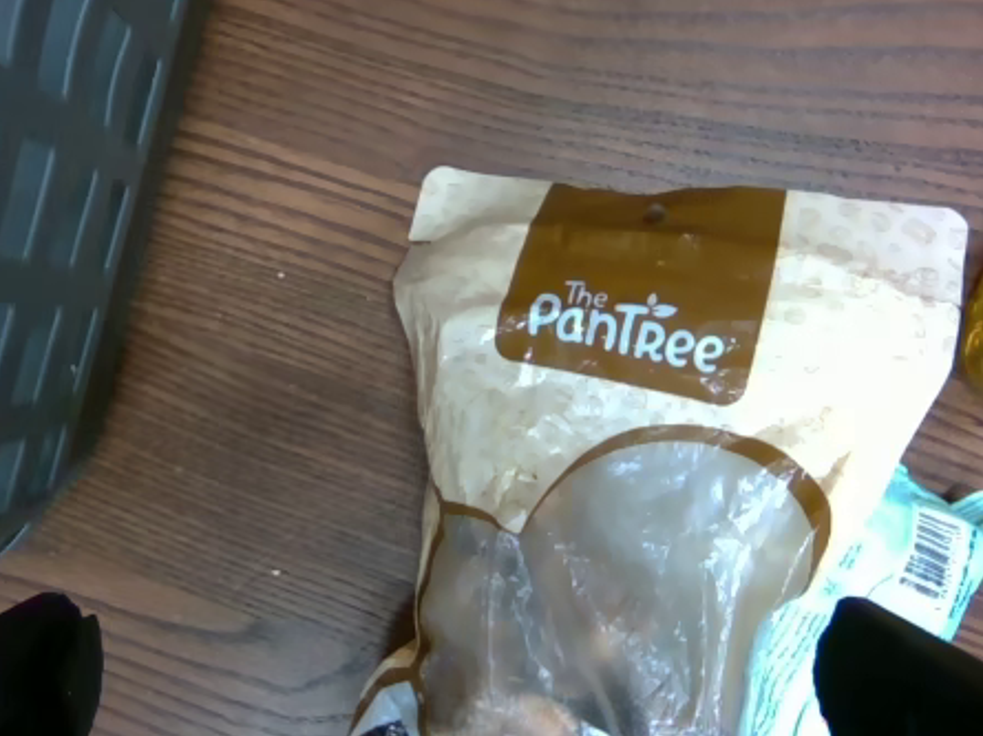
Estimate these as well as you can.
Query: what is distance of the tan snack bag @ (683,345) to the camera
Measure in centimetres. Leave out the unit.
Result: 19.5
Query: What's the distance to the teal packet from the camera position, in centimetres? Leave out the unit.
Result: 21.6
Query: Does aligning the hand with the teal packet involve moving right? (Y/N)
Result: Y
